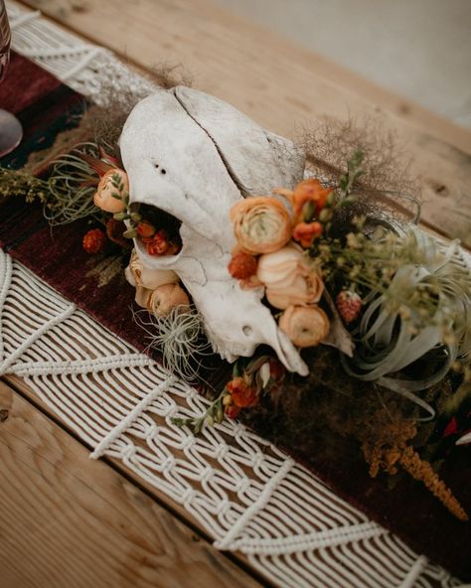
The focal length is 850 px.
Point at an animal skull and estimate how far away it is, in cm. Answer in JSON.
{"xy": [202, 196], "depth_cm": 75.2}
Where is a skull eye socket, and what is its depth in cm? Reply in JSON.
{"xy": [158, 230], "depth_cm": 79.9}
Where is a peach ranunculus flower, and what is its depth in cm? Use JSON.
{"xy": [289, 278], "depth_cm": 70.5}
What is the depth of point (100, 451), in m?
0.796
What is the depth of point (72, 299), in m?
0.877
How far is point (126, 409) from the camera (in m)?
0.821
